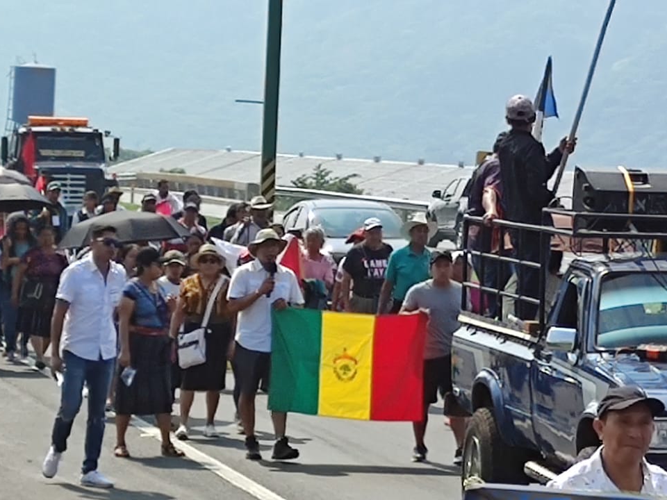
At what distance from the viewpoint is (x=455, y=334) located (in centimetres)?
1423

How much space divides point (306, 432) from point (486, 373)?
4446 millimetres

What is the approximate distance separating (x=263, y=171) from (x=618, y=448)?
2101cm

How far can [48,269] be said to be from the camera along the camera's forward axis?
65.8 feet

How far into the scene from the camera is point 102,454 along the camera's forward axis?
50.6 feet

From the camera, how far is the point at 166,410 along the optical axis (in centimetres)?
1534

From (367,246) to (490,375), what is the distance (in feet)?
21.8

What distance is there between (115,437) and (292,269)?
3780mm

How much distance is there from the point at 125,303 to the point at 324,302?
5.13 m

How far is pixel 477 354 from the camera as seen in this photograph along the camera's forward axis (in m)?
13.4

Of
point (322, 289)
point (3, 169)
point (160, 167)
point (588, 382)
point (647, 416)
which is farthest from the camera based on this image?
point (160, 167)

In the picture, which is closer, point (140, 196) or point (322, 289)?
point (322, 289)

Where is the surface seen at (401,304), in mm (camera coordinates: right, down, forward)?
(590, 471, 17181)

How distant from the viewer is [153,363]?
1531 centimetres

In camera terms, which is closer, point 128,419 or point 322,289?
point 128,419

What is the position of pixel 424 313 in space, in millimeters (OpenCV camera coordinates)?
(721, 502, 15725)

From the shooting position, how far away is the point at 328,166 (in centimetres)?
7193

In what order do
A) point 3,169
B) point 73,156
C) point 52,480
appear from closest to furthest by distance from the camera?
point 52,480
point 3,169
point 73,156

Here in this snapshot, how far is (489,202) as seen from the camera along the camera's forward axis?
14.2m

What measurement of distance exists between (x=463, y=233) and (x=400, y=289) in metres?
2.56

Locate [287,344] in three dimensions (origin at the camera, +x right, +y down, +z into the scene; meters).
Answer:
(-0.37, 0.77, 16.03)

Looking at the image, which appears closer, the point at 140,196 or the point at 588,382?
the point at 588,382

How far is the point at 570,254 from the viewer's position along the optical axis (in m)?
13.9
